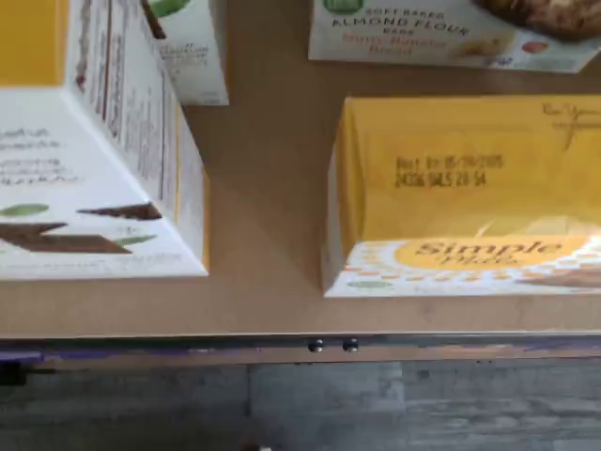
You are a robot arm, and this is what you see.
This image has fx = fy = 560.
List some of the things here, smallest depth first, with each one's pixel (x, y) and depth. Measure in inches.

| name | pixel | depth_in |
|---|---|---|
| almond flour bar box | [102, 176] | 5.5 |
| yellow and white box | [485, 195] | 6.4 |
| yellow and white box | [192, 35] | 9.7 |
| almond flour bar box | [562, 36] | 11.5 |

